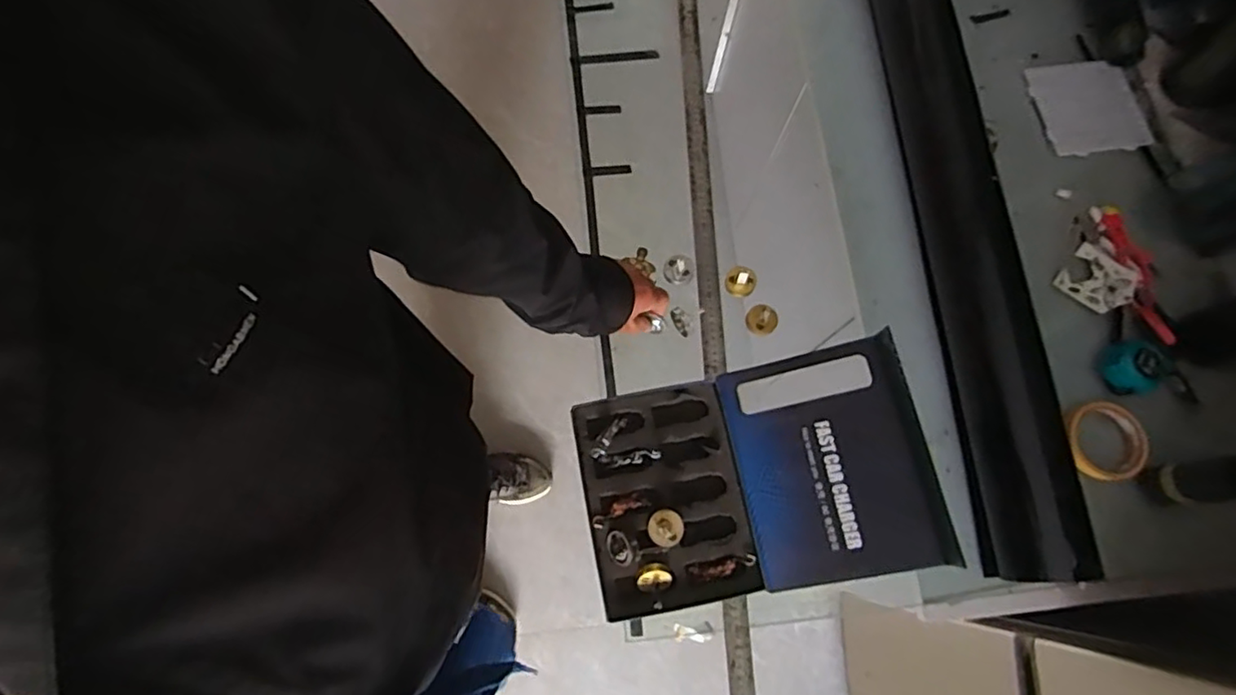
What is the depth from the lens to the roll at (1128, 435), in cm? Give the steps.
Opposite edges: (1067, 440), (1149, 440)
Physical size parallel to the image plane ≈ 9.9 cm
Size in pixels = 1149 - 1067 = 82 px
Focal length ≈ 610 px
Depth = focal length · physical size / size in pixels = 610 · 9.9 / 82 = 73.6 cm
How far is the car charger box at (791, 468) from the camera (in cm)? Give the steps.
Opposite edges: (586, 513), (929, 449)
Physical size parallel to the image plane ≈ 38.2 cm
Size in pixels = √((929 - 586)² + (513 - 449)²) = 349 px
Depth = focal length · physical size / size in pixels = 610 · 38.2 / 349 = 66.8 cm
